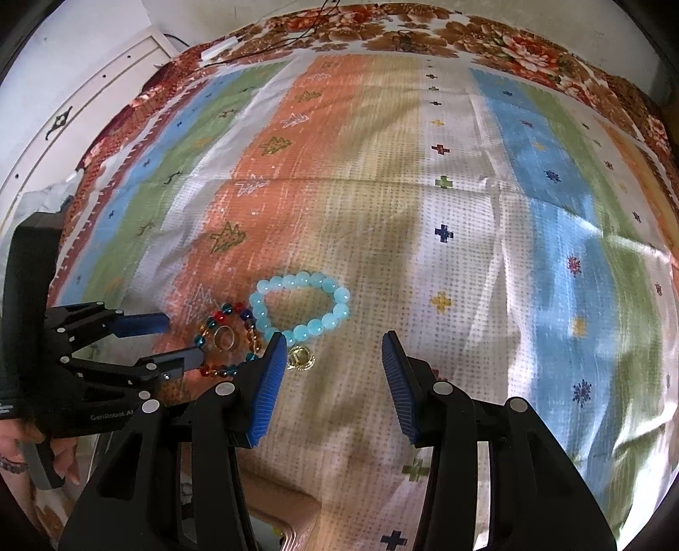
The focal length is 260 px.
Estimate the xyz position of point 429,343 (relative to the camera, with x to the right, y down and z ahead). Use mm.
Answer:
(62, 45, 167)

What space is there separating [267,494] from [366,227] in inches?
8.60

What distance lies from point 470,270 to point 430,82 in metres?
0.35

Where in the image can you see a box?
(276, 515)

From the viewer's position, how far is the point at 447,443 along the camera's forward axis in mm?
55

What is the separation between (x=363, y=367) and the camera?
16.6cm

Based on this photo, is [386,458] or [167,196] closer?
[386,458]

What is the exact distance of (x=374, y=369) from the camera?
0.539ft

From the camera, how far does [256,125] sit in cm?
31.4

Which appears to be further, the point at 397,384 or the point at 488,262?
the point at 488,262

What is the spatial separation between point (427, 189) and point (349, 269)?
0.10 meters

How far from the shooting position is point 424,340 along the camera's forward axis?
16.8 centimetres

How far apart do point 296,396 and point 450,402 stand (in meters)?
0.12

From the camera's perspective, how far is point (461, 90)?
0.30 m

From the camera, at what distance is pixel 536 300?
6.47 inches

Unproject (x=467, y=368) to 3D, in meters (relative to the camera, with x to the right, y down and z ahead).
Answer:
(0.086, 0.061, 0.152)

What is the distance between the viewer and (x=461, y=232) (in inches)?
7.74

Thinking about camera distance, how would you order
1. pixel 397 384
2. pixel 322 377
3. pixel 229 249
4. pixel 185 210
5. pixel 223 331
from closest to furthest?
pixel 397 384 → pixel 322 377 → pixel 223 331 → pixel 229 249 → pixel 185 210
